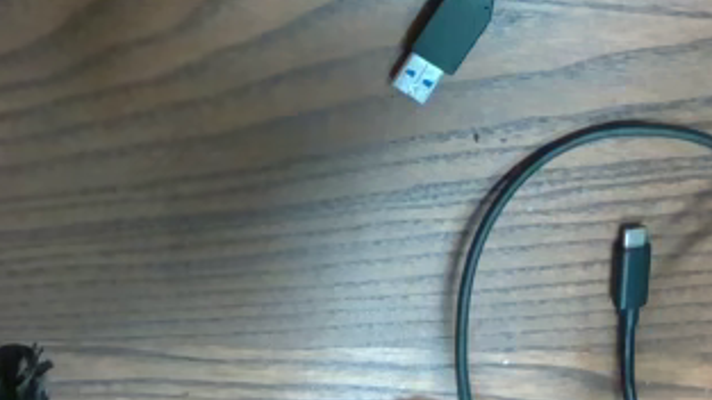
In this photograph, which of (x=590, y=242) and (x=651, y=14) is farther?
(x=590, y=242)

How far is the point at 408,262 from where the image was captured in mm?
245

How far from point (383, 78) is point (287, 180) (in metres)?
0.04

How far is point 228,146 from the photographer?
0.23 meters

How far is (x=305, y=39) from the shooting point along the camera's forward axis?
0.22 meters

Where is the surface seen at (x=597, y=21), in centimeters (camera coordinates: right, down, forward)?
(7.4, -5.4, 21.7)

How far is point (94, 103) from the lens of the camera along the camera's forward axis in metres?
0.22

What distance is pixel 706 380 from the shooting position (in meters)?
0.27

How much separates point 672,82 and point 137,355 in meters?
0.20

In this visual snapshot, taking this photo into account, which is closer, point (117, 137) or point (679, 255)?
point (117, 137)

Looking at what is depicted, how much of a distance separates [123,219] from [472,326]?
0.12 metres

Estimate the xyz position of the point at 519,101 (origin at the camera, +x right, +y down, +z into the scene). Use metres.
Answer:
(0.051, -0.031, 0.225)

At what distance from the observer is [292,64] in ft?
0.72

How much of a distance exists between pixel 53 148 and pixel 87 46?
0.03 m

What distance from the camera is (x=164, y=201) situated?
23.3 centimetres

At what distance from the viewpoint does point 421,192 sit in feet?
0.77

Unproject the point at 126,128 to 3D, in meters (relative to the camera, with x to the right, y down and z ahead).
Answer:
(-0.068, -0.022, 0.224)

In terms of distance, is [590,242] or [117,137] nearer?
[117,137]

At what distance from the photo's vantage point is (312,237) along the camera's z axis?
9.47 inches

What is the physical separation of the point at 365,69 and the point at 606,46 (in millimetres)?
75

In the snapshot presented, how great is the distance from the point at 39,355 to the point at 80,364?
13 millimetres
